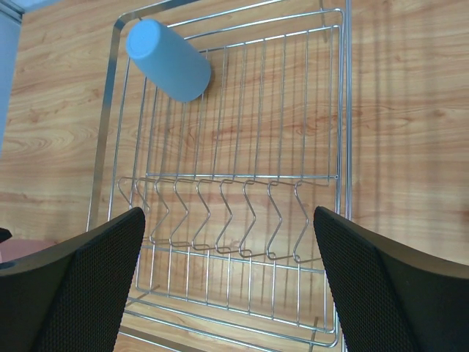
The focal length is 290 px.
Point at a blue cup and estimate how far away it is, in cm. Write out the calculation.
Position in the image: (166, 59)
Endpoints: (132, 27), (202, 92)
Apparent size = √((202 - 132)² + (92 - 27)²) = 96 px
Actual size ≈ 11.8 cm
Depth = focal length · actual size / apparent size = 290 · 11.8 / 96 = 35.6 cm
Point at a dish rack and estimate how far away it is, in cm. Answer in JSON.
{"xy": [229, 170], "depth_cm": 40.9}
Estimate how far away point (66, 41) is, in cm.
60.7
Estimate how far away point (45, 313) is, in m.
0.070
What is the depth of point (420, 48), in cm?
33.3
